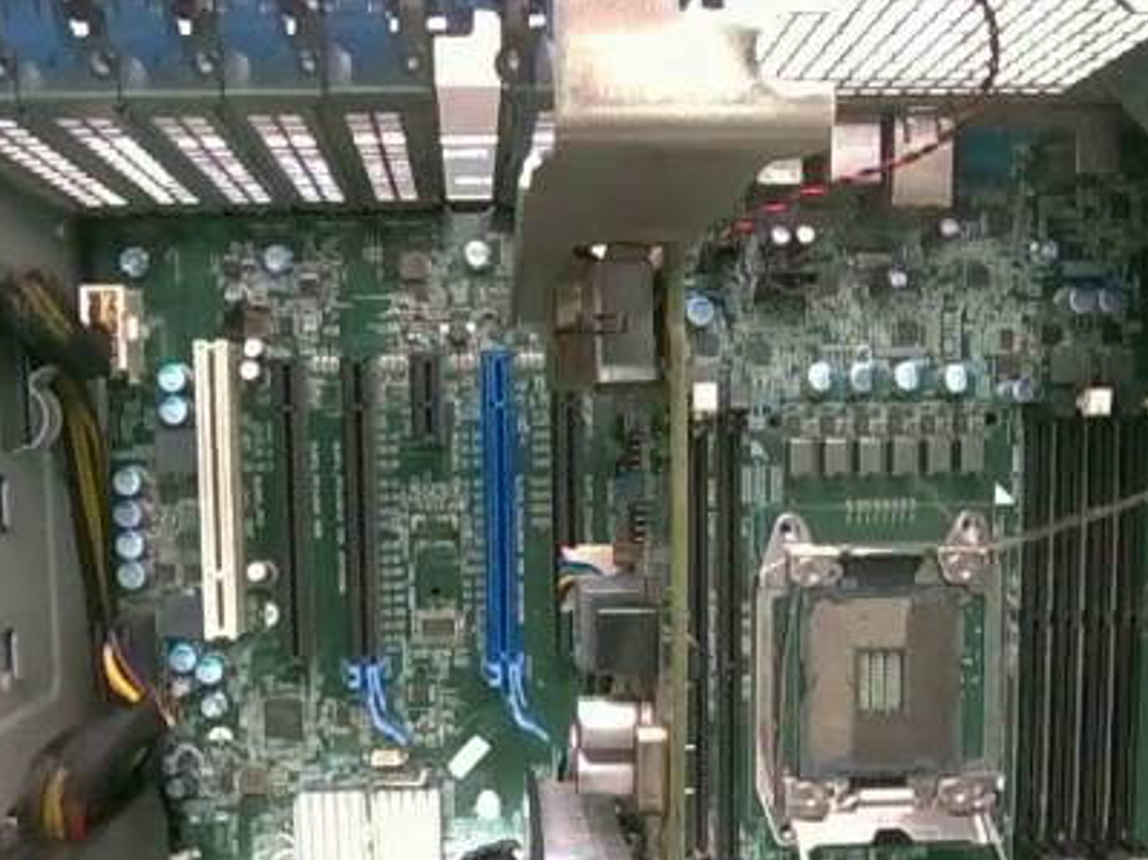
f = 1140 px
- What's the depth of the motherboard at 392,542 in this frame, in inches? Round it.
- Approx. 13 inches.
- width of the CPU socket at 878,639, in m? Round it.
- Approx. 0.08 meters.
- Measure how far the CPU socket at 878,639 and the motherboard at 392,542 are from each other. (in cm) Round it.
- Approx. 15 centimeters.
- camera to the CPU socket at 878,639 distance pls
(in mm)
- Approx. 345 millimeters.
